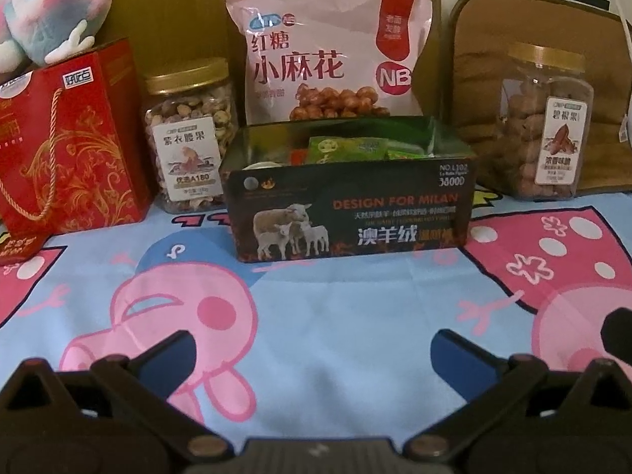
(1) If a tool sweeps the pink snack pouch leftward in the camera image, does the pink snack pouch get closer to the nut jar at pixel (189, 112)?
Solution: yes
(2) Camera's view: is rightward or leftward the way to push the pink snack pouch so it ends up touching the nut jar?
Solution: leftward
